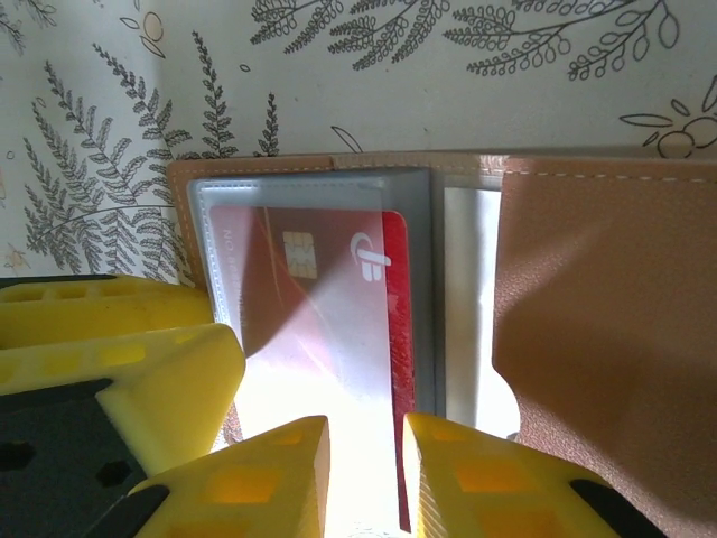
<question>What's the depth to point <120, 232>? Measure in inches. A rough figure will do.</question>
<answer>Somewhere near 6 in.</answer>
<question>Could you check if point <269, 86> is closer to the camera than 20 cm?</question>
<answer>Yes</answer>
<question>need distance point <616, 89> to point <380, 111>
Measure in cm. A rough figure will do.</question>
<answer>Somewhere around 5 cm.</answer>
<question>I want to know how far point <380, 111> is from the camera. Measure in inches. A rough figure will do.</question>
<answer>Estimated at 4 in.</answer>
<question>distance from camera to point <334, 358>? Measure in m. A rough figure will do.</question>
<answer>The camera is 0.11 m from point <334, 358>.</answer>
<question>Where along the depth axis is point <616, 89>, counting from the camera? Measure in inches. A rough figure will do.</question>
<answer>It's about 3 in away.</answer>
